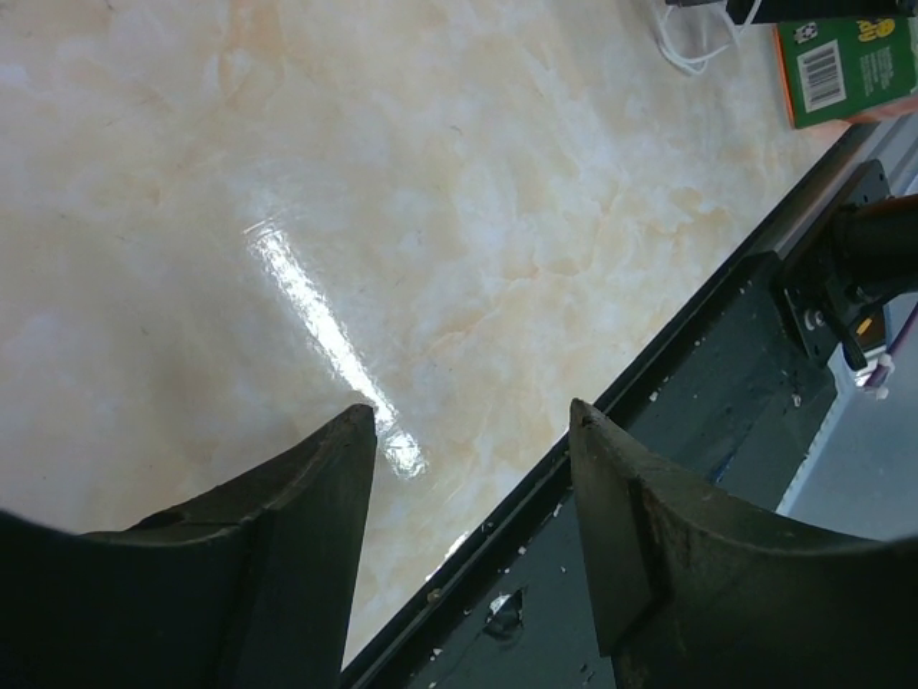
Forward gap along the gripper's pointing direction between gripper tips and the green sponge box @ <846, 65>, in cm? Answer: 26.4 centimetres.
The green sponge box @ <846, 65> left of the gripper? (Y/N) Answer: N.
